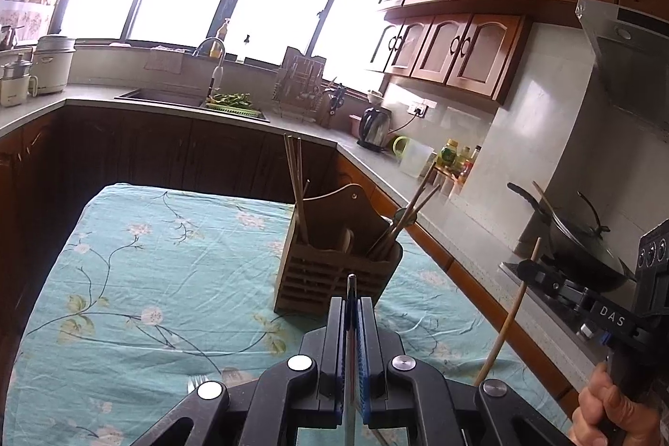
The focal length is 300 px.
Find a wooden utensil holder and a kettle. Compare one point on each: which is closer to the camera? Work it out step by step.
Wooden utensil holder: at (311, 274), depth ≈ 38.9 cm
Kettle: at (374, 124), depth ≈ 157.7 cm
Depths: 38.9 < 157.7
Answer: wooden utensil holder
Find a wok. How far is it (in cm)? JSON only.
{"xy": [580, 250], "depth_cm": 61.1}
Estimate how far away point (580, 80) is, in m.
0.70
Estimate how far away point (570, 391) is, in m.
0.39
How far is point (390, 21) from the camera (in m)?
1.69
